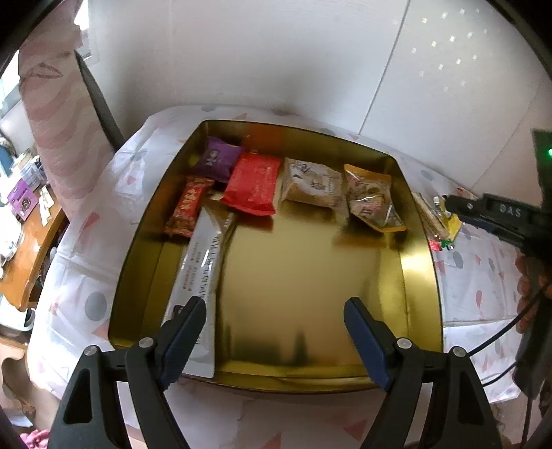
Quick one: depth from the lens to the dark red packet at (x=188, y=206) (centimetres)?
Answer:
Around 20.5 centimetres.
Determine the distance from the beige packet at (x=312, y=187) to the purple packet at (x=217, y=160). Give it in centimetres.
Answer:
Around 11.5 centimetres.
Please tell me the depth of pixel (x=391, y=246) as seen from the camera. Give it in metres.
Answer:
Around 0.236 metres.
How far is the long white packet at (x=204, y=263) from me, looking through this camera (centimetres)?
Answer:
Around 17.1 centimetres.
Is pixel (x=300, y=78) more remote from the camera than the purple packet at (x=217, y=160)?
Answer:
Yes.
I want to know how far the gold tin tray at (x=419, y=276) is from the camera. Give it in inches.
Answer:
Around 7.3 inches.
